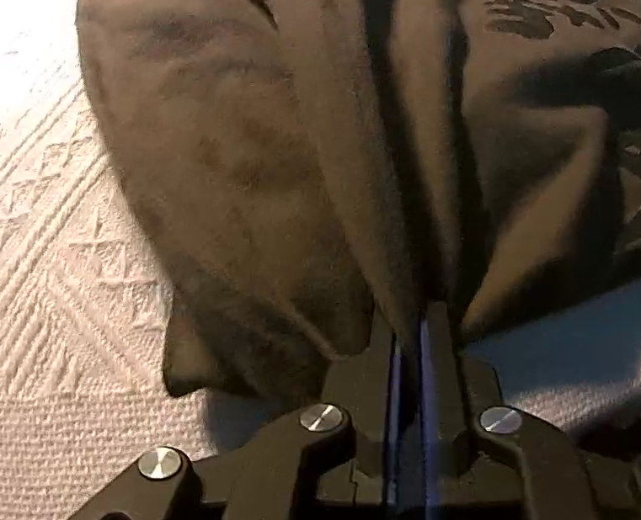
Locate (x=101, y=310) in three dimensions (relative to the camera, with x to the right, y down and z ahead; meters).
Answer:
(-0.062, 0.015, 0.139)

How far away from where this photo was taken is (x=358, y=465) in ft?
0.253

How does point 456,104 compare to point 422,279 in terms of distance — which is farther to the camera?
point 456,104

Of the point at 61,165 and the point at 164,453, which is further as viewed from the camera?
the point at 61,165

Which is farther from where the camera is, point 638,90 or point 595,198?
point 638,90

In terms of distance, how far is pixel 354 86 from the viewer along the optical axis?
0.437 ft

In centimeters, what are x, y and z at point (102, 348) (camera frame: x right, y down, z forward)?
(-6.0, 2.5, 13.4)

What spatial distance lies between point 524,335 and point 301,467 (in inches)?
3.60

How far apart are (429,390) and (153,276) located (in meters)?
0.088

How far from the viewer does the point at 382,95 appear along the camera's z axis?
0.142 meters

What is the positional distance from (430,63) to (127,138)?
0.315ft

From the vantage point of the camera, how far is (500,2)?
17.6 cm

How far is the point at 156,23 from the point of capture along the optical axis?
16.4cm

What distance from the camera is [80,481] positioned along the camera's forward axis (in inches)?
4.59

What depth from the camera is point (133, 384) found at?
131mm

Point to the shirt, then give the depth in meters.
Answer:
(281, 69), 0.152 meters

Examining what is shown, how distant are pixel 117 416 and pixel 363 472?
79mm

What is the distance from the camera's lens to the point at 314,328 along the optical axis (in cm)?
12.2
